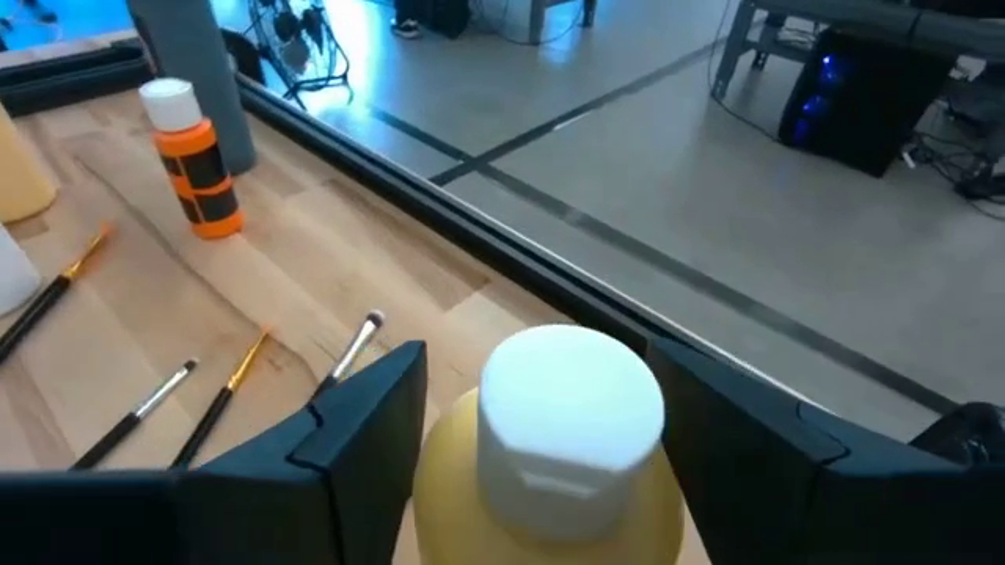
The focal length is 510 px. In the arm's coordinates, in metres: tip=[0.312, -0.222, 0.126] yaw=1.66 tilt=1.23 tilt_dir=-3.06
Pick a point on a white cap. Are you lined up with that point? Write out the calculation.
White cap: pixel (570, 411)
Where the gripper would land, going straight down: below the image
Offset right in the image ≈ -0.001 m
Offset up in the image ≈ -0.029 m (measured in the arm's xy plane; from this camera angle, the point appears above the landing spot)
Image right, in the arm's axes = (cos(yaw), sin(yaw)) = (cos(1.66), sin(1.66)) = (-0.089, 0.996)
Image up, in the arm's axes = (-sin(yaw), cos(yaw)) = (-0.996, -0.089)
Move = offset right × image right + offset up × image up = -0.001 × (-0.089, 0.996) + (-0.029) × (-0.996, -0.089) = (0.029, 0.002) m
Goal = tip + move = (0.312, -0.222) + (0.029, 0.002) = (0.341, -0.220) m
Length of the move = √(0.029² + 0.002²) = 0.029 m
Lined up (within 0.02 m)? 0.029 ≥ 0.02, so no
